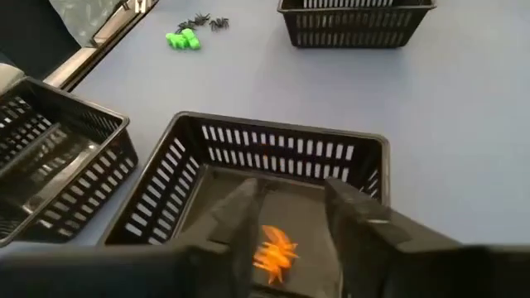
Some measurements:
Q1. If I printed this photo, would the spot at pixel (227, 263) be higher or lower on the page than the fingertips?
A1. lower

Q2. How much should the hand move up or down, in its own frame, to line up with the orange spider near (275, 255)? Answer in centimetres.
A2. down: 7 cm

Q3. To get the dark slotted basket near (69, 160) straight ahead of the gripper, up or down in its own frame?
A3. down

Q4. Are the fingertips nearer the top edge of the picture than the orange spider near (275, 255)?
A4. yes

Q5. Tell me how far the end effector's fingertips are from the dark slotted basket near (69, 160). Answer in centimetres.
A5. 26 cm

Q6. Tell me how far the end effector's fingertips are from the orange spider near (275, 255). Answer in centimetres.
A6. 9 cm

